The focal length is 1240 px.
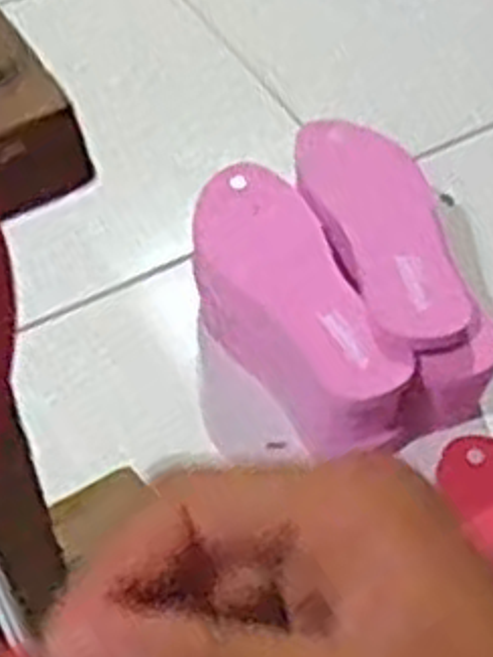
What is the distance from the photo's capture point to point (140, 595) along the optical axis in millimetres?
243

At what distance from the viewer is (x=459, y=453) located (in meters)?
0.905

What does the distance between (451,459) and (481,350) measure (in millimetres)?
91

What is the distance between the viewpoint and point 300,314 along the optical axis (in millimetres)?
884

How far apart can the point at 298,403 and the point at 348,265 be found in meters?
0.105

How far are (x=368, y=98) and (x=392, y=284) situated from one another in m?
0.467

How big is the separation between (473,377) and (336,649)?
63.7 cm

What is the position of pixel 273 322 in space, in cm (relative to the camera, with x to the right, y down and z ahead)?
(1.9, -0.3, 87.9)

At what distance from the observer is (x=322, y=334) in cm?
87.3

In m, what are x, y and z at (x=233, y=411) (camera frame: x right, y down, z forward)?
(-0.010, 0.064, 0.950)

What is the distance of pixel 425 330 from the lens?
859 millimetres

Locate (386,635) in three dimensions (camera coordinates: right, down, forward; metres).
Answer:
(0.028, 0.060, 0.240)

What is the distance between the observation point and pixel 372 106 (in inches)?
51.24

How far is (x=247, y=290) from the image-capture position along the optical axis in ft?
2.958

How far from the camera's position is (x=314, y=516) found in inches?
9.68

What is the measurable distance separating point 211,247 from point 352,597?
2.298 ft

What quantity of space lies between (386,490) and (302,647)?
0.036 metres

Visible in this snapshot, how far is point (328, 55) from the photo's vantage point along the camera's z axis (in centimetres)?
129.8
